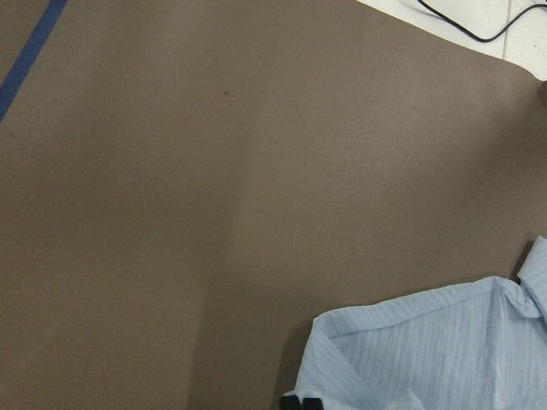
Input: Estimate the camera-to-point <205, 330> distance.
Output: 22.8 cm
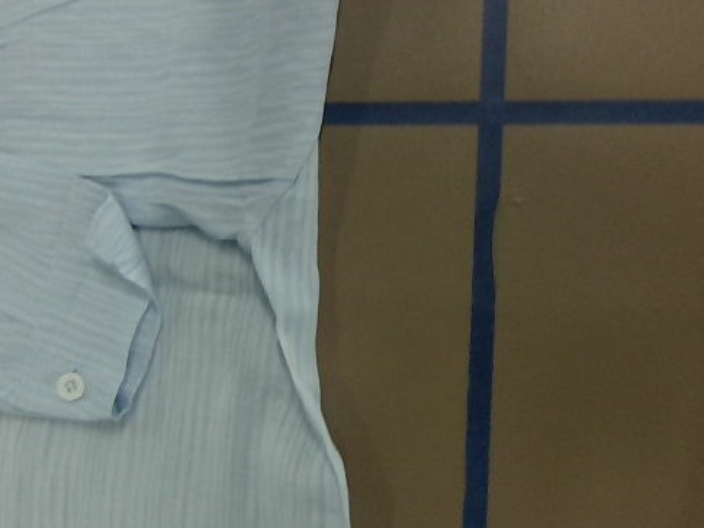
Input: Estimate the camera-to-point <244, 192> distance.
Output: 28.4 cm
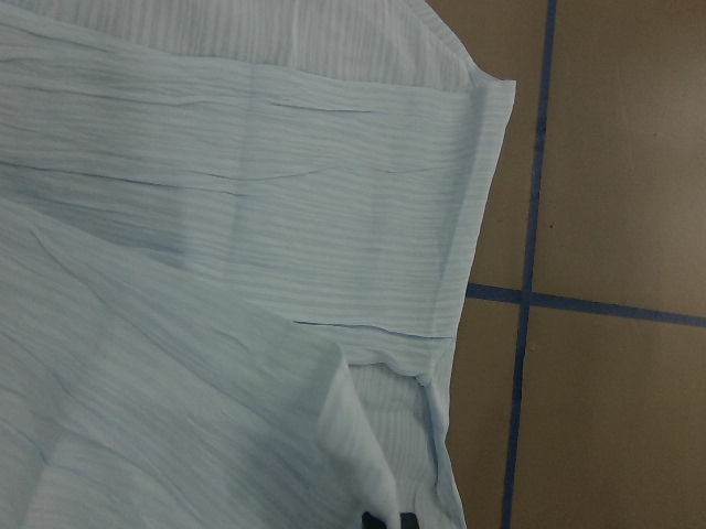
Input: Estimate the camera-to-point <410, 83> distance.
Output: 32.2 cm
